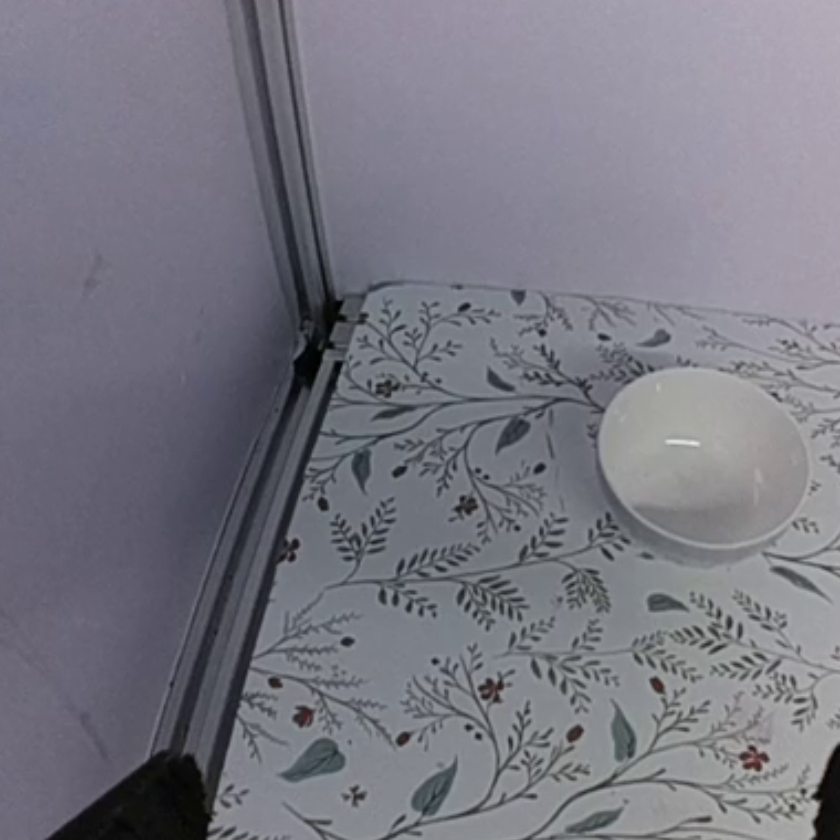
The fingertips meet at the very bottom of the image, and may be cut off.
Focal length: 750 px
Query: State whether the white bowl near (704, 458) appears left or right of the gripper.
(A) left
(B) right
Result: B
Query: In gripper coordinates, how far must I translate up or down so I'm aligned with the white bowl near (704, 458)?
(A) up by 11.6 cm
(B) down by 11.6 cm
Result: B
